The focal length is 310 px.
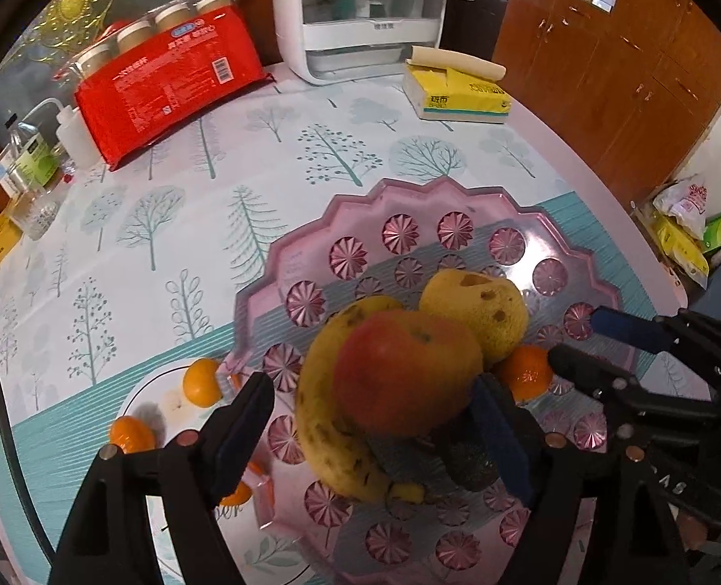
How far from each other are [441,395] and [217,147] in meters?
0.378

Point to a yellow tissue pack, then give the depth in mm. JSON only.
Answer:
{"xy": [459, 92], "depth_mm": 316}

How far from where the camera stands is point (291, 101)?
1.222 ft

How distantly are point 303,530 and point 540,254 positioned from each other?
0.239 metres

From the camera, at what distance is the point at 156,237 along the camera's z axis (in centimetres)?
26.5

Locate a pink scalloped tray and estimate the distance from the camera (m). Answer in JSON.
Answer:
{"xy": [469, 210], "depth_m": 0.211}

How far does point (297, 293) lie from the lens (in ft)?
0.605

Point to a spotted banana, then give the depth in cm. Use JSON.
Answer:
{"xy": [330, 432], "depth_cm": 14.1}

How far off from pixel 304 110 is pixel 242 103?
4.38 inches

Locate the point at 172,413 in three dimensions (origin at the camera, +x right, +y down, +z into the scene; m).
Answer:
(-0.149, 0.094, 0.193)

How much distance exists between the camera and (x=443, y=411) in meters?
0.126

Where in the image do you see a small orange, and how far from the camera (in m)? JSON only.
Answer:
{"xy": [526, 373], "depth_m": 0.167}

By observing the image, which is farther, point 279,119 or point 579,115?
point 579,115

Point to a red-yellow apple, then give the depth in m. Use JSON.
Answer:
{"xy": [404, 363], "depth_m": 0.120}

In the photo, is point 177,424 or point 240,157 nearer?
point 177,424

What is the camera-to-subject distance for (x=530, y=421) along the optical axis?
0.077m

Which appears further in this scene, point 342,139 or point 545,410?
point 342,139

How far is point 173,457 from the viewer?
0.203 ft

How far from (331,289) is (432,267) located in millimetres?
79

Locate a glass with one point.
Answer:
(36, 212)

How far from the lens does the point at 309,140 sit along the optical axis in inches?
12.89

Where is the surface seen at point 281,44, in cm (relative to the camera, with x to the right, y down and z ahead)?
(-13.7, -42.0, 37.5)

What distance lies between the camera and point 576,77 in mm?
1034
